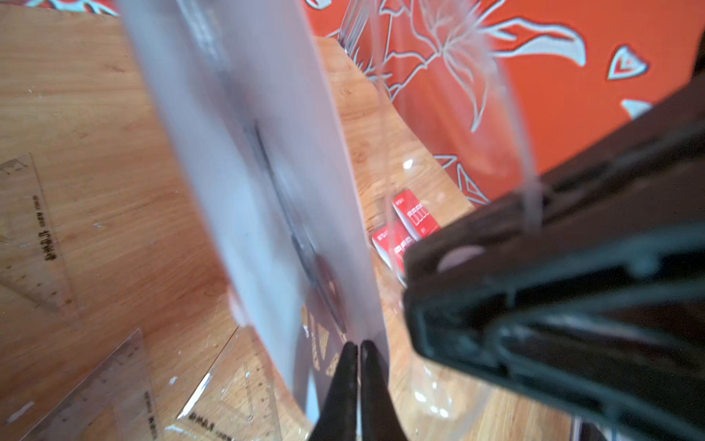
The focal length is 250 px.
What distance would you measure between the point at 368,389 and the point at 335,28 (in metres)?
0.66

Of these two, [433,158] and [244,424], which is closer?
[244,424]

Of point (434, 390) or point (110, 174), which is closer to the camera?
point (110, 174)

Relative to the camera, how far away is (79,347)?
0.16m

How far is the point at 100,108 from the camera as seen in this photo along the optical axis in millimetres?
238

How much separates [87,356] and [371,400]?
0.20m

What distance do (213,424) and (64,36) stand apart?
38.3 centimetres

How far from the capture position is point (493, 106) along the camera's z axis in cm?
45.6

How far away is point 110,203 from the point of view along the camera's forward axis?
0.668 ft

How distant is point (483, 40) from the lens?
433 mm

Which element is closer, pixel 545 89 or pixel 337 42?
pixel 545 89

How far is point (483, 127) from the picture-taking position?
18.91 inches

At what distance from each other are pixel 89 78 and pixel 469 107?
1.798 ft

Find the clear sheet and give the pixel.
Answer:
(450, 114)

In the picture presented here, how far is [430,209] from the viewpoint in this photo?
15.66 inches

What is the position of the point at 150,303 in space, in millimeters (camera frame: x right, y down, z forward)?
(-154, 63, 184)

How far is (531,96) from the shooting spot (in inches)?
16.37

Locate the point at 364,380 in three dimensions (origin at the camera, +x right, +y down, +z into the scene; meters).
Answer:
(0.002, 0.048, 0.076)
